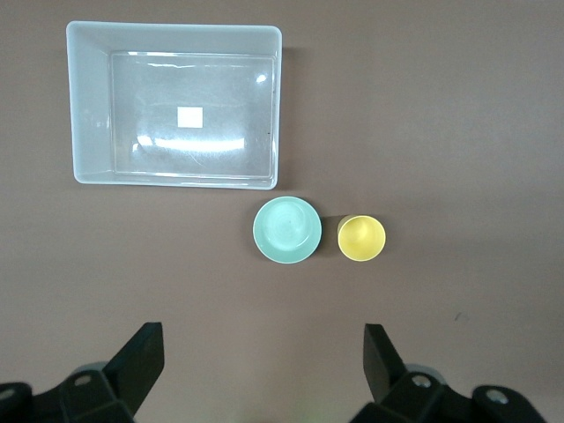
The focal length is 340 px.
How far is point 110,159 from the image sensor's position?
62.0 centimetres

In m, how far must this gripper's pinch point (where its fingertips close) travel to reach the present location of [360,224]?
0.447

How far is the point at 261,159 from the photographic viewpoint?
0.623 metres

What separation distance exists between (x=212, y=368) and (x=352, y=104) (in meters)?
0.577

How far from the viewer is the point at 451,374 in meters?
0.681

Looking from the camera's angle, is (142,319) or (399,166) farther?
(142,319)

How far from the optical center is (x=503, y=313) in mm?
661

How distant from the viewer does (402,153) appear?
61.9 centimetres

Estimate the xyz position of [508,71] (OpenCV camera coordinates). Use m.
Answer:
(0.396, -0.253, 0.597)

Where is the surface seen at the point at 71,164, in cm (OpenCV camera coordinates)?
(-39.4, -9.4, 62.7)

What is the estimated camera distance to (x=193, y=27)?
49.6 centimetres

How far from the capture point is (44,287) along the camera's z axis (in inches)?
26.05

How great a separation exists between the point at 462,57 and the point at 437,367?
58.7 cm

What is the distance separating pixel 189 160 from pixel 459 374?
0.677m

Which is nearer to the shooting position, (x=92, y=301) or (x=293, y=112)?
(x=293, y=112)

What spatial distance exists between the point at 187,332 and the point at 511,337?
2.103ft

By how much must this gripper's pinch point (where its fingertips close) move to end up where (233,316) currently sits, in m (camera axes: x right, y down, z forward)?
(-0.091, 0.136, 0.503)

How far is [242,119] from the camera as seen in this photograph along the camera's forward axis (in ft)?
2.008

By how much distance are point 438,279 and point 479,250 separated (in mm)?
95

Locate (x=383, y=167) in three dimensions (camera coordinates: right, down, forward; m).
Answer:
(0.181, -0.087, 0.624)

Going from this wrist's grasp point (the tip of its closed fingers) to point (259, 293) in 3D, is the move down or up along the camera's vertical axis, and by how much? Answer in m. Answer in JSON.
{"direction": "down", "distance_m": 0.088}

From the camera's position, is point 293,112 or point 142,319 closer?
point 293,112

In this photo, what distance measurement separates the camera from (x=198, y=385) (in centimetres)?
68.9

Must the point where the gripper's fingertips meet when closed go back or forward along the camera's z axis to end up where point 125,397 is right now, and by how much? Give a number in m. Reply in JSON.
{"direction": "back", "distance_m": 0.046}

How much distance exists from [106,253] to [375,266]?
516mm
